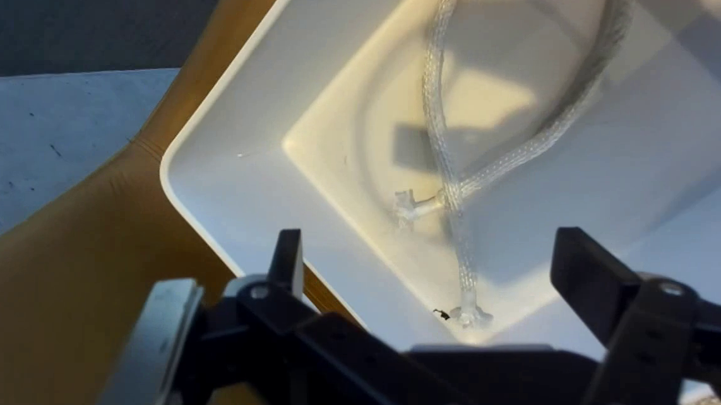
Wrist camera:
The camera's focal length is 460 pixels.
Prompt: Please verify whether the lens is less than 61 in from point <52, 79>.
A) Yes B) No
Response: A) Yes

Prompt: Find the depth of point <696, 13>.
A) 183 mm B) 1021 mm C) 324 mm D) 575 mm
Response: C) 324 mm

